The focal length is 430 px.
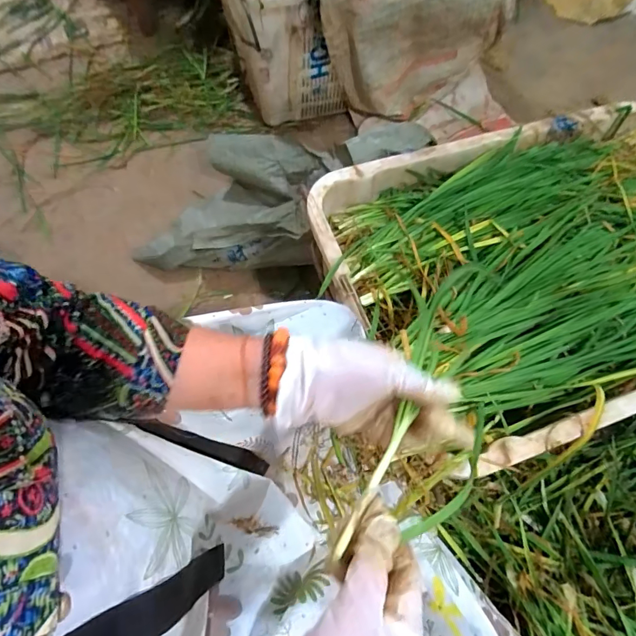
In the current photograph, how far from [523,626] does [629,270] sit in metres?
0.53

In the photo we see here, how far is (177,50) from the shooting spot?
4.629ft

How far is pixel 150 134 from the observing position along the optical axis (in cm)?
125.4

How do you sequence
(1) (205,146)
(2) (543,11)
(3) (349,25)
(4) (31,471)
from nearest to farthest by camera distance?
(4) (31,471), (3) (349,25), (1) (205,146), (2) (543,11)

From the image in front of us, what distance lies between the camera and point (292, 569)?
1.488ft

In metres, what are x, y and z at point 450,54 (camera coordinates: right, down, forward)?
(0.375, -0.742, 1.214)

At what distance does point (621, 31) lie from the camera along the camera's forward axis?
1561 mm

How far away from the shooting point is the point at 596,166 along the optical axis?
70.4cm

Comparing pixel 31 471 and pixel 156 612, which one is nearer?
pixel 31 471

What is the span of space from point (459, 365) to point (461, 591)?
0.935ft

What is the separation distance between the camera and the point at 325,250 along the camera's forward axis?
24.34 inches

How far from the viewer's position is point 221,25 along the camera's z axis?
1415mm

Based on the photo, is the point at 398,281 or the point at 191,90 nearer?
the point at 398,281

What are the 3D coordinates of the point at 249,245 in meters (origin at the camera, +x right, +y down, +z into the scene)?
(-0.149, -0.156, 0.944)

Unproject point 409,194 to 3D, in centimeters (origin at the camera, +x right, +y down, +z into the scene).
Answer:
(15.4, -20.5, 71.8)

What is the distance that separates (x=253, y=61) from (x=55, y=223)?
25.23 inches

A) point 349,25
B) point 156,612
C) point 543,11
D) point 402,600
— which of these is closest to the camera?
point 402,600

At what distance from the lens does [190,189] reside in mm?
1177

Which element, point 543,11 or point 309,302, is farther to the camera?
point 543,11

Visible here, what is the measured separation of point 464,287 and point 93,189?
1025mm

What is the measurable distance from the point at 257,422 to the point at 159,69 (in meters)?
1.35

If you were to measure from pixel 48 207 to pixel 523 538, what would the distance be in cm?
128.8

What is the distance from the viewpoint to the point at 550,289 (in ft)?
1.99
